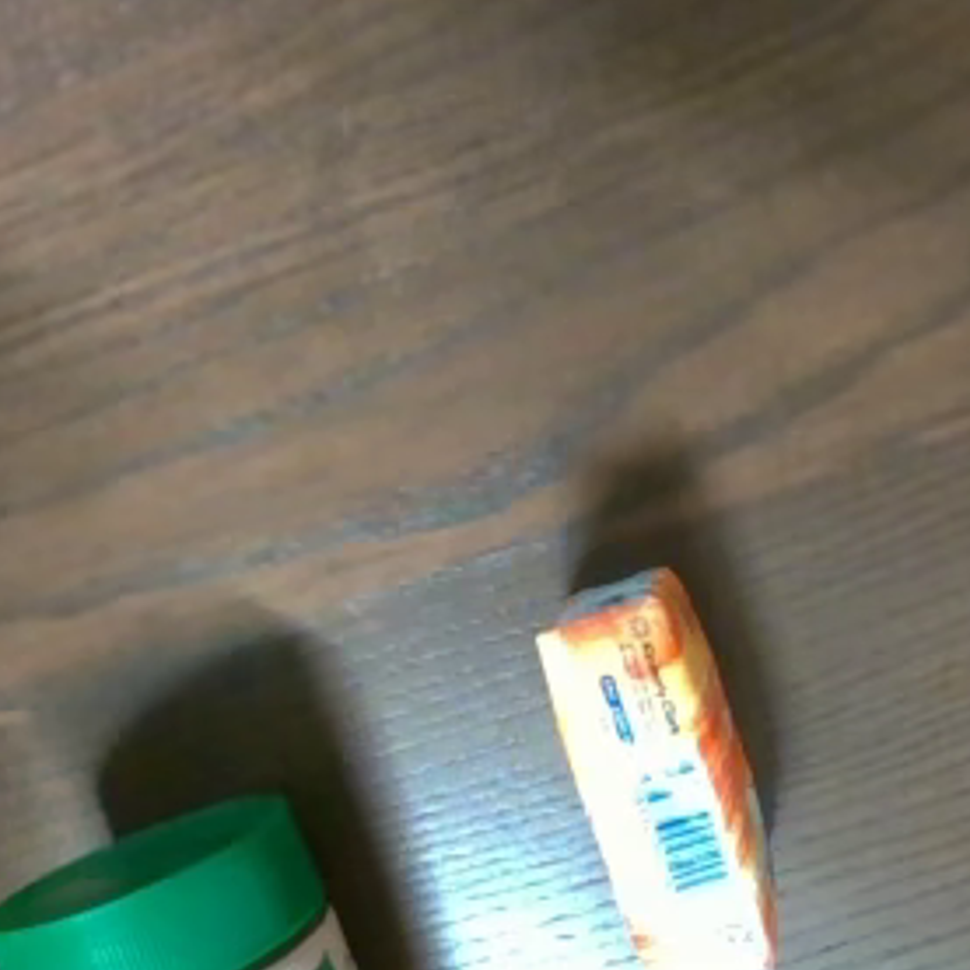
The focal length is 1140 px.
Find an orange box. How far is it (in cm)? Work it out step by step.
Pixel: (663, 775)
Edge pixels: (586, 811), (743, 759)
Size in the image = √((743 − 586)² + (811 − 759)²) = 165 px
Physical size ≈ 3.1 cm
Distance from the camera = focal length × physical size ÷ size in the image = 1140 × 3.1 ÷ 165 = 21.4 cm
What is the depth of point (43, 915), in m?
0.215
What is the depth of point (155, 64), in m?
0.249
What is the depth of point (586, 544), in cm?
25.5
